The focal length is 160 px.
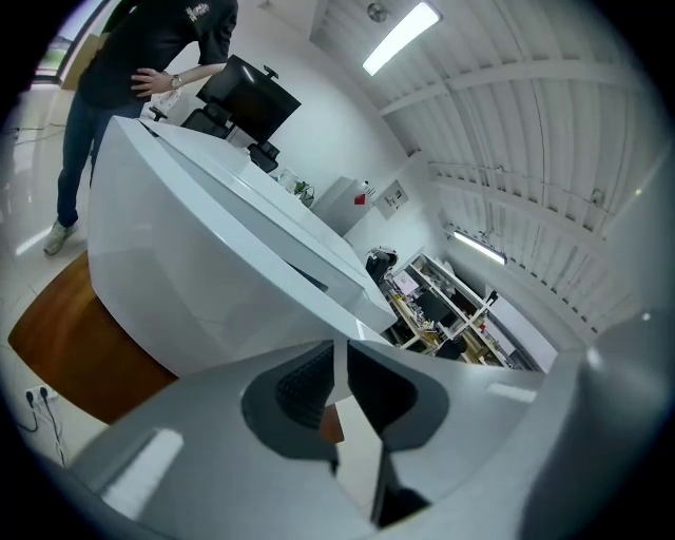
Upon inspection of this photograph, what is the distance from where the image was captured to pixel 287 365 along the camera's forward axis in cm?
6.9

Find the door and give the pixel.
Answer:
(200, 274)

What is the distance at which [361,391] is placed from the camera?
0.085 m

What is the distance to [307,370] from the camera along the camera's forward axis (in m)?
0.075
